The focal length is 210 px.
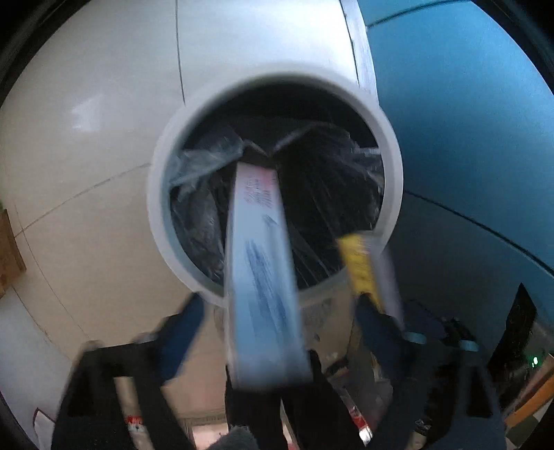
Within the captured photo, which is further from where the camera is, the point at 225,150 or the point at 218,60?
the point at 218,60

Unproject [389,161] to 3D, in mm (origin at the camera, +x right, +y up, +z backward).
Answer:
(123, 82, -197)

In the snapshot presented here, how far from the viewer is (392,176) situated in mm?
204

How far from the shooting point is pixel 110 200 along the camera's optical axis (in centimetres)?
32.8

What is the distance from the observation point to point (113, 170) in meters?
0.309

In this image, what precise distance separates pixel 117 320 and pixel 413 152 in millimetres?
807

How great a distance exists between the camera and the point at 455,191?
23.3 cm

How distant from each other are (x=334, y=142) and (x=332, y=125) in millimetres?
27

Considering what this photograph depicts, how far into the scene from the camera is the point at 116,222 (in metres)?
0.350

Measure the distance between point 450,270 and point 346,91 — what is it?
12.83 inches

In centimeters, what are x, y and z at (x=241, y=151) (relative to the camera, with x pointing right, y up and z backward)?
(-3.5, 8.3, -19.0)

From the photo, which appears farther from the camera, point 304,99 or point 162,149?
point 304,99

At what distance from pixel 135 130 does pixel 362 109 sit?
1.257 feet

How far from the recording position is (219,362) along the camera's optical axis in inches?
24.11

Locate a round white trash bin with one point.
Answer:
[155, 193]

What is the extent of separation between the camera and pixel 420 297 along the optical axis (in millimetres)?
354

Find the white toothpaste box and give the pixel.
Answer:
[259,263]

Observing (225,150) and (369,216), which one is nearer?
(225,150)

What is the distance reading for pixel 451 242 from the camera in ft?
0.858
